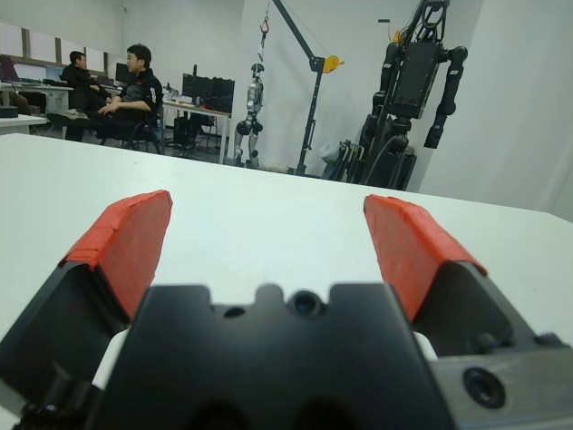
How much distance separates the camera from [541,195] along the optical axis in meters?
2.77

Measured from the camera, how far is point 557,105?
8.310 ft

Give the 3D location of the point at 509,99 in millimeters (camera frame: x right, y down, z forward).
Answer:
(1990, -1029, 2552)

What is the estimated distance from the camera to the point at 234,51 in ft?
11.55

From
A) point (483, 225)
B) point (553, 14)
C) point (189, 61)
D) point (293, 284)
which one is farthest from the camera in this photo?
point (189, 61)

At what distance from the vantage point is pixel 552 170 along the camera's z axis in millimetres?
2693

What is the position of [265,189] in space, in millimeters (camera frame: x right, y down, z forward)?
(-44, -53, 557)

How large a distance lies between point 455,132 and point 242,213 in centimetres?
291.6

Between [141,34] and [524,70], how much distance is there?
4.23 m

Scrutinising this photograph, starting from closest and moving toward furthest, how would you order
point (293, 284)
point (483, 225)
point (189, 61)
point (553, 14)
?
1. point (293, 284)
2. point (483, 225)
3. point (553, 14)
4. point (189, 61)

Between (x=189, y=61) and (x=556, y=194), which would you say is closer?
(x=556, y=194)

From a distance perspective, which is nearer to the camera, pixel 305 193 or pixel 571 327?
pixel 571 327

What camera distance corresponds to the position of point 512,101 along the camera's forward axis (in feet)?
8.39

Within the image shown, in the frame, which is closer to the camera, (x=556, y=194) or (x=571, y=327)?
(x=571, y=327)

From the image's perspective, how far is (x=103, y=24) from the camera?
11.458 feet

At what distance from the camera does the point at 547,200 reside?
2.78 m

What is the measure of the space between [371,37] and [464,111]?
1.24 m

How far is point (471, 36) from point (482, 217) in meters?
2.66

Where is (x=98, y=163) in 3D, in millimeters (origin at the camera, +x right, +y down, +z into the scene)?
(-350, -96, 490)

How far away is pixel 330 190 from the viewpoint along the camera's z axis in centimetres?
66.8

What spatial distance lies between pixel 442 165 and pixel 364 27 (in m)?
1.65

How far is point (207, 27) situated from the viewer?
344.5cm

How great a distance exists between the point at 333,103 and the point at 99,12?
128.34 inches
